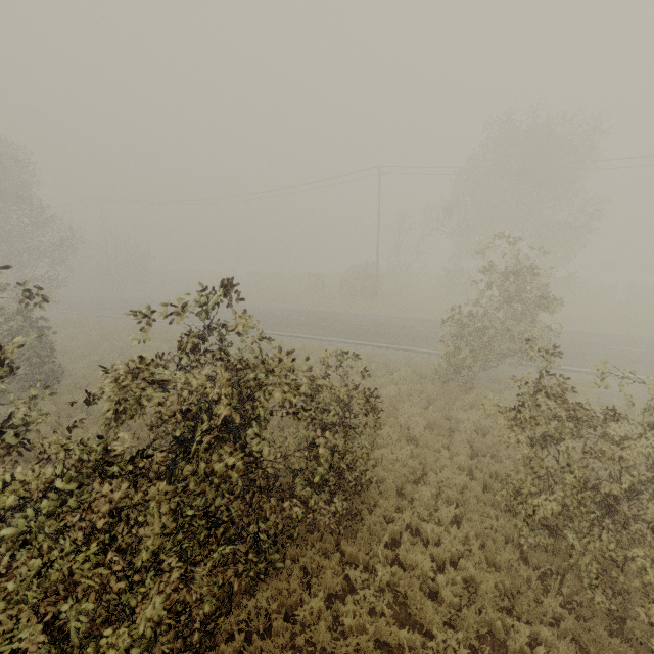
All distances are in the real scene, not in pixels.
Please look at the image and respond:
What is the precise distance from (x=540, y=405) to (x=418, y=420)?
5177 mm

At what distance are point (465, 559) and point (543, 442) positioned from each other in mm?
2939

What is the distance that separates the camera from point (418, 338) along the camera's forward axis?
19.8 m

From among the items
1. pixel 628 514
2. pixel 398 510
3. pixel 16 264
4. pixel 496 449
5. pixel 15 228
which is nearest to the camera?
pixel 628 514

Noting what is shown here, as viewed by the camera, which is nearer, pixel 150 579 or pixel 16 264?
pixel 150 579

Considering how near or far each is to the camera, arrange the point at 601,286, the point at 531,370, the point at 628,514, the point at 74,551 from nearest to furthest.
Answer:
the point at 74,551 < the point at 628,514 < the point at 531,370 < the point at 601,286

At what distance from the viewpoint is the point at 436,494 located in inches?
342

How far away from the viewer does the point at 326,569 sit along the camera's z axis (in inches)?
262

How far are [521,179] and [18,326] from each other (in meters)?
28.5

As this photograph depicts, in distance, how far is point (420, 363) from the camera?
50.6ft

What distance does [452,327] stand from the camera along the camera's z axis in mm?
12562

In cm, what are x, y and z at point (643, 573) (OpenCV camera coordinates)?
(520, 406, 538)

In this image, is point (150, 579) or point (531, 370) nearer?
point (150, 579)

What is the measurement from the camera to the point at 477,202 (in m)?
25.8

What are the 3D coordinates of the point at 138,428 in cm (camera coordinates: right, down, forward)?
(-643, 347, 1115)

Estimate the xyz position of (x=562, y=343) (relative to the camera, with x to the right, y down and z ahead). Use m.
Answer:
(13.03, 0.93, 18.09)

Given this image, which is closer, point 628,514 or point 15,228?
point 628,514

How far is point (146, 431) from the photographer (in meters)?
11.1

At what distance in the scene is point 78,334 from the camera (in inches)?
906

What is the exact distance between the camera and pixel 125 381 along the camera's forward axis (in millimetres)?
4883
